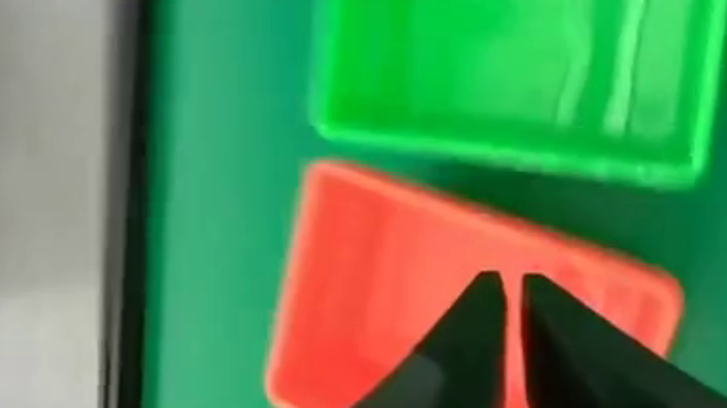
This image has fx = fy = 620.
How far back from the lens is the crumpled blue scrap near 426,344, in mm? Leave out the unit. Not in frame.
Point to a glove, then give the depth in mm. Not in view.
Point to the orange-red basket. 384,300
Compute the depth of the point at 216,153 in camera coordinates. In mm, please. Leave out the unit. 380
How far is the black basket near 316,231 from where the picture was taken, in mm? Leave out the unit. Can't see any black basket.
